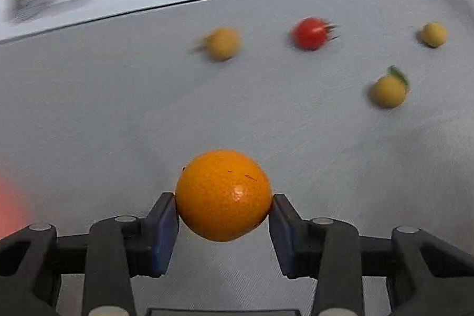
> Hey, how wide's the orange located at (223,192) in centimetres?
I'd put it at 3.5 cm.
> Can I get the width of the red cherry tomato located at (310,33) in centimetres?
Around 3.1 cm, I'd say.
